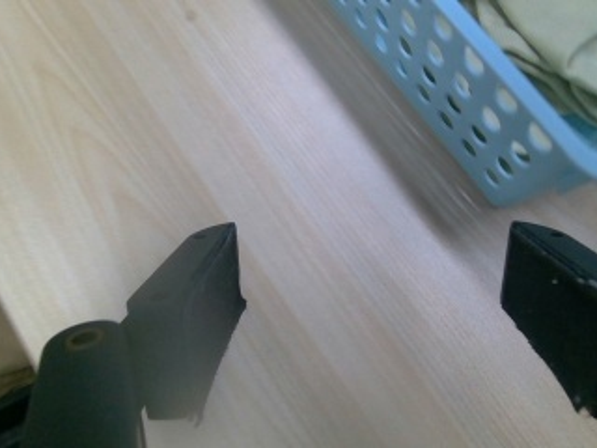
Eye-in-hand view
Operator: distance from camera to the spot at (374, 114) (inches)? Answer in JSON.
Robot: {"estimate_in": 7.5}
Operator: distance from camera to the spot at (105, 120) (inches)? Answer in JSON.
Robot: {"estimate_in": 8.3}
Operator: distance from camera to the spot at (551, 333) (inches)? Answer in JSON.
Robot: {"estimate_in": 3.1}
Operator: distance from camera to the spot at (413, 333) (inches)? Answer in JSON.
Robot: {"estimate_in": 6.8}
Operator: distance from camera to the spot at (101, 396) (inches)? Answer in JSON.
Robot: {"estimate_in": 2.2}
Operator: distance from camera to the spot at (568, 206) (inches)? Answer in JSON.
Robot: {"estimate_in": 6.7}
